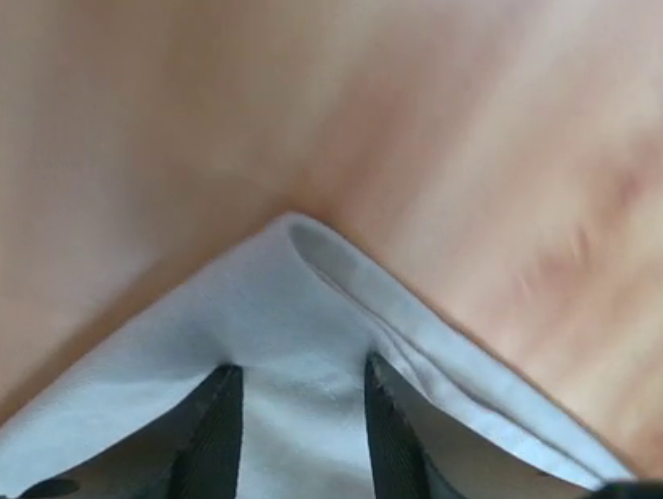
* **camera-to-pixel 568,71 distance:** 11.5 centimetres.
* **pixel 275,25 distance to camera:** 10.5 centimetres.
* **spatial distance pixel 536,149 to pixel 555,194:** 1.2 centimetres.
